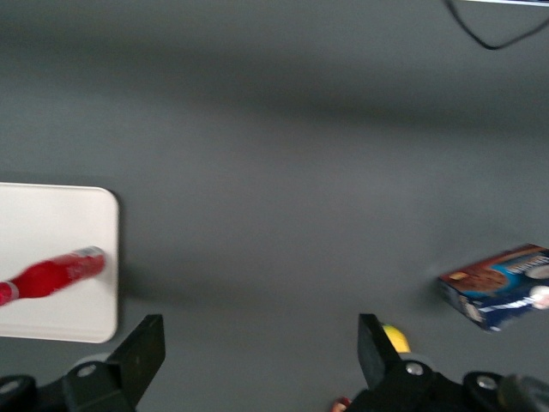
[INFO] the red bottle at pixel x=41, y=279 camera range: 42.0 cm
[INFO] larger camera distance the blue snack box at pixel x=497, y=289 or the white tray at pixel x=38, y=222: The white tray
